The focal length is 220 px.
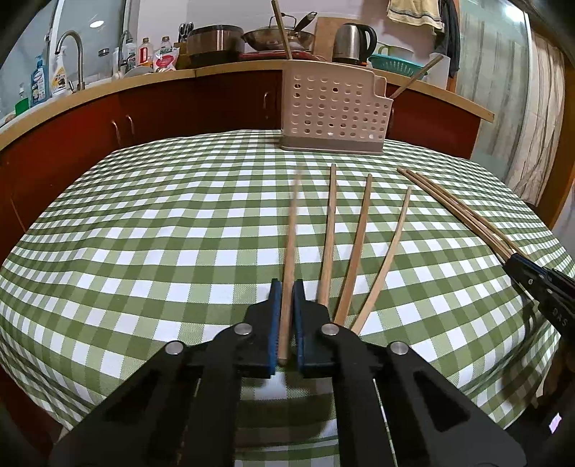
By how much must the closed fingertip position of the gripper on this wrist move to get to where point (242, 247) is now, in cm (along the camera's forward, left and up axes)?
(2.9, 3.3, 2.4)

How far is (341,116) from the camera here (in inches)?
11.87

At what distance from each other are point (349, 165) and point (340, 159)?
25 millimetres

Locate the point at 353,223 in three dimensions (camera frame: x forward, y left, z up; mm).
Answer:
(189, -58, 8)

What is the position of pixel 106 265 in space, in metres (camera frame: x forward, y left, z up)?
(0.132, 0.145, -0.026)

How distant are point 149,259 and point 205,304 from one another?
0.063 meters

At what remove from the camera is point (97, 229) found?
0.162 metres

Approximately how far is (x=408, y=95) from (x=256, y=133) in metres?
0.520

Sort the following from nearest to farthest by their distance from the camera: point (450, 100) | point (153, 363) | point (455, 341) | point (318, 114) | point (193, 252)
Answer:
point (153, 363) < point (455, 341) < point (193, 252) < point (318, 114) < point (450, 100)

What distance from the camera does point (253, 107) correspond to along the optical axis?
2.358 feet

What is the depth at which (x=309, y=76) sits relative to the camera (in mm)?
261

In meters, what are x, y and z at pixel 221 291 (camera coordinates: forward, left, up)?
(0.129, 0.041, -0.037)

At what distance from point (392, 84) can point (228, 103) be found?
1.954 ft

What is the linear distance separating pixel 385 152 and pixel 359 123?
98mm

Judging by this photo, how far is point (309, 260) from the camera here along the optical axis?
0.499 feet

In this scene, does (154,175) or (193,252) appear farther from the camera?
(154,175)

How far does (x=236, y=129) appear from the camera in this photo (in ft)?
2.605

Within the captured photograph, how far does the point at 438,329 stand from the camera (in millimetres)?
107

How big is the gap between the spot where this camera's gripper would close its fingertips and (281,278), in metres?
0.011

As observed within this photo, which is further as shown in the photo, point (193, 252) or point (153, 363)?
point (193, 252)

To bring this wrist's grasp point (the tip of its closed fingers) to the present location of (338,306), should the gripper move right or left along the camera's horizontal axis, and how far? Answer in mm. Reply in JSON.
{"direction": "right", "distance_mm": 29}

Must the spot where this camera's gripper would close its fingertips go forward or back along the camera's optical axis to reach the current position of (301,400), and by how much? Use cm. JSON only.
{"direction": "back", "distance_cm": 5.0}

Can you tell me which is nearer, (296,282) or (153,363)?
(153,363)

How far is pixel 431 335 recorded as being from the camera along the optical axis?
0.104 m

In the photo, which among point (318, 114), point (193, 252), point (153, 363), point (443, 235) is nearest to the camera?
point (153, 363)

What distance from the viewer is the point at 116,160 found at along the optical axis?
33.1 centimetres

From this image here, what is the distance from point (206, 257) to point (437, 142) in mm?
787
